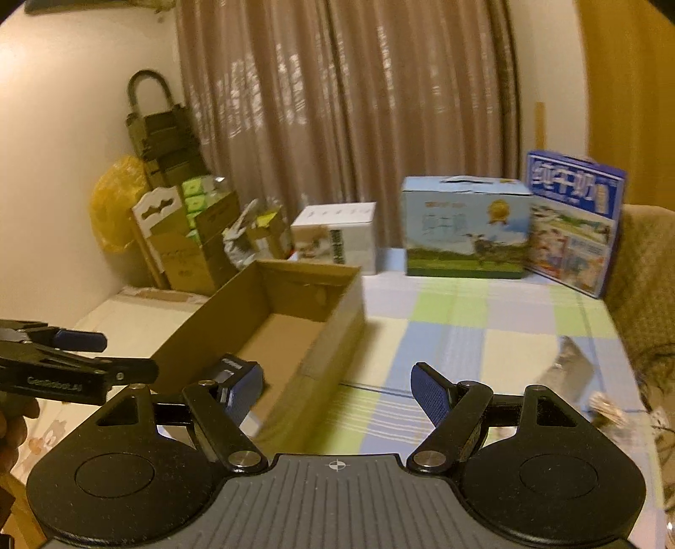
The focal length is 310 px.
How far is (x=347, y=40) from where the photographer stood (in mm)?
1151

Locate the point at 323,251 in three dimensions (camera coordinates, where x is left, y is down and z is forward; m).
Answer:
(0.033, -0.091, 0.708)

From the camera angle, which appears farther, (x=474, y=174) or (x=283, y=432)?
(x=474, y=174)

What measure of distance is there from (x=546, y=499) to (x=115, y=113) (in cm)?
201.8

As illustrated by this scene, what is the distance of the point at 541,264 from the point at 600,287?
0.508 feet

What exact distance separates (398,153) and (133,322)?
1478mm

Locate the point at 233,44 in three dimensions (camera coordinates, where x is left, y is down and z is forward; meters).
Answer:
(0.592, -1.400, 1.301)

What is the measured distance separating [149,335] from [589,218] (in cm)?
144.3

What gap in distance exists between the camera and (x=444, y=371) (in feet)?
1.519

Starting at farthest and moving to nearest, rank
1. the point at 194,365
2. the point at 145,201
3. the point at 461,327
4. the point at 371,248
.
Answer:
the point at 145,201 → the point at 371,248 → the point at 461,327 → the point at 194,365

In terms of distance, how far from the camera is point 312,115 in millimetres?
1461

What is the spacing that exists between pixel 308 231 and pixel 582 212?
59.8 centimetres

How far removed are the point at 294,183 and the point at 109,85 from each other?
1297 millimetres

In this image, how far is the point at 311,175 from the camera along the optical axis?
1652 millimetres

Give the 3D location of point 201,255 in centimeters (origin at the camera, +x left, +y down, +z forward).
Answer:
(55.3, -15.0, 119.1)

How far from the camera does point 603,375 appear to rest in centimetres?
37.1

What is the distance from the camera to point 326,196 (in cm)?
171.4

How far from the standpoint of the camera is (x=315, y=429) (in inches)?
15.65

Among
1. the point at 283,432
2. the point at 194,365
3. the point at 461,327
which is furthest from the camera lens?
the point at 461,327

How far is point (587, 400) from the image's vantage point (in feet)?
1.137

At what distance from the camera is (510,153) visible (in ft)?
3.938

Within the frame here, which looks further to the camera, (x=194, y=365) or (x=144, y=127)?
(x=144, y=127)

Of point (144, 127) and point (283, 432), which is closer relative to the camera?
point (283, 432)
